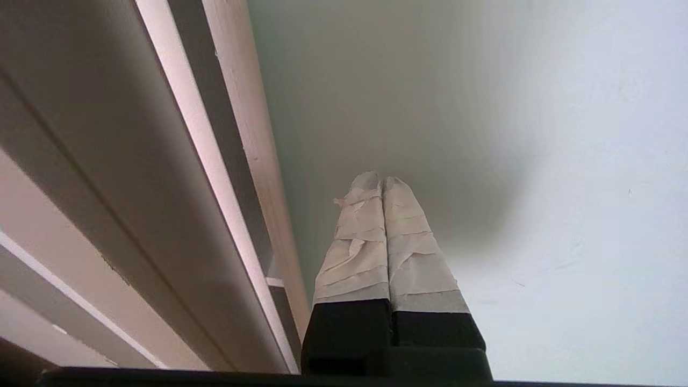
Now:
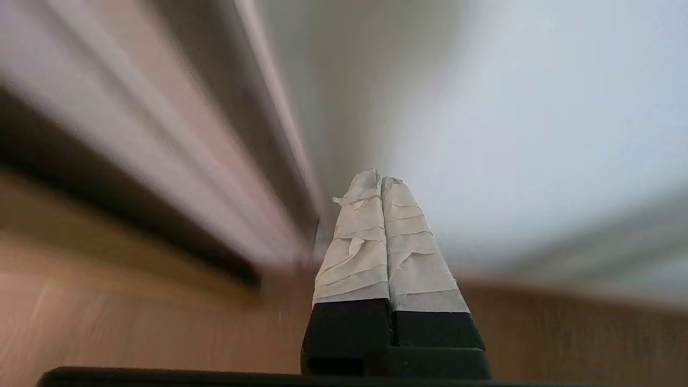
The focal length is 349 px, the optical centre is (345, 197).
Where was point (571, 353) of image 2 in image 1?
out of view
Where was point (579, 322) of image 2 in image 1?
out of view
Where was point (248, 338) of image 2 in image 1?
out of view
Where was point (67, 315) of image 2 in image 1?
out of view
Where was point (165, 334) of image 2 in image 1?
out of view
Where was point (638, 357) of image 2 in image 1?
out of view
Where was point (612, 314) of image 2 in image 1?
out of view
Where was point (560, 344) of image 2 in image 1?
out of view
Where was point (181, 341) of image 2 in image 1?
out of view
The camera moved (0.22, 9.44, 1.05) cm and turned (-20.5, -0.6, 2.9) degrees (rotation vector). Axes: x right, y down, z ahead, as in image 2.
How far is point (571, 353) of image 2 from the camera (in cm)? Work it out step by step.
Same point in image 1: out of view, so can't triangulate
Estimated depth ≈ 72.7 cm
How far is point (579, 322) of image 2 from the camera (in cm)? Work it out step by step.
Same point in image 1: out of view, so can't triangulate
Estimated depth ≈ 75.0 cm
